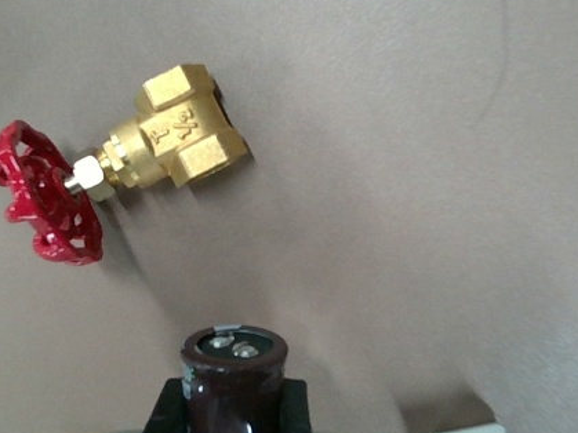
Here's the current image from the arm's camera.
range the dark brown electrolytic capacitor seen at column 235, row 430 to the red-wheeled brass valve seen at column 119, row 168:
9 cm
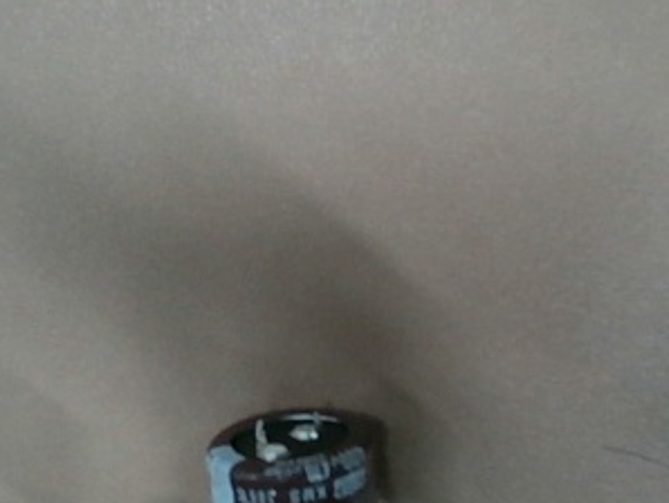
range pixel column 319, row 261 to pixel column 569, row 270:
5 cm
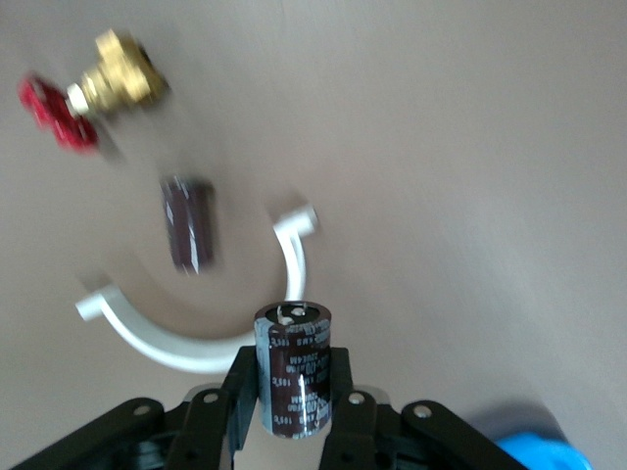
range the electrolytic capacitor seen at column 291, row 368 to the red handle seen at column 72, row 128:
21 cm
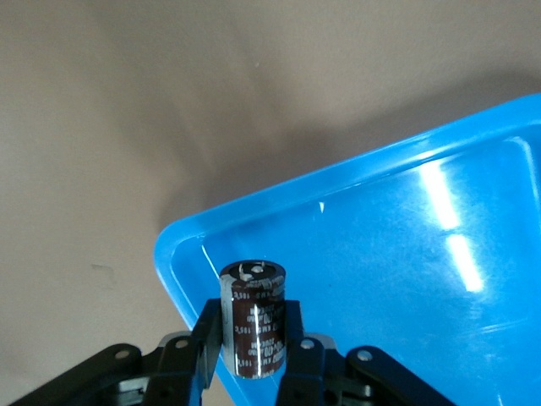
range the electrolytic capacitor seen at column 252, row 319 to pixel column 275, row 231:
9 cm
